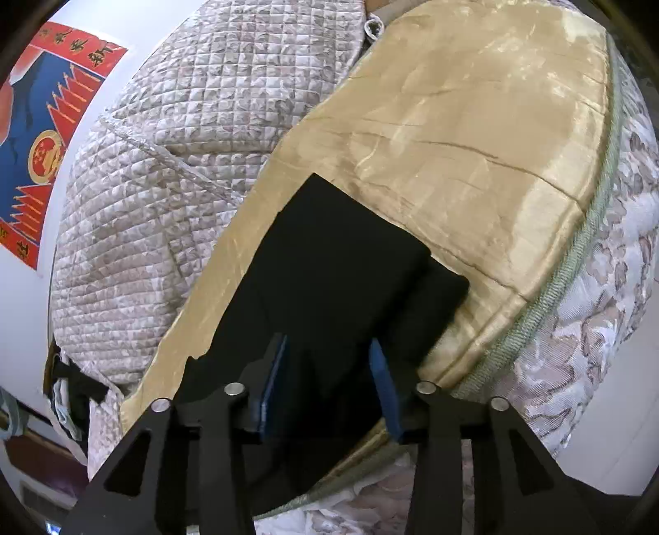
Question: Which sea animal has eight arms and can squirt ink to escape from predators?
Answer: An octopus

Question: Range to the point at (329, 263)?
Answer: Roughly 15.3cm.

Question: Not the pixel distance, the real one: how far is the point at (329, 263) from the spot at (450, 221)?
Answer: Roughly 7.6cm.

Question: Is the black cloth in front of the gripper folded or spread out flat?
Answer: Folded

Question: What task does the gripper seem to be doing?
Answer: Folding or handling black fabric

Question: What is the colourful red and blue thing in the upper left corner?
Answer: A poster on the wall

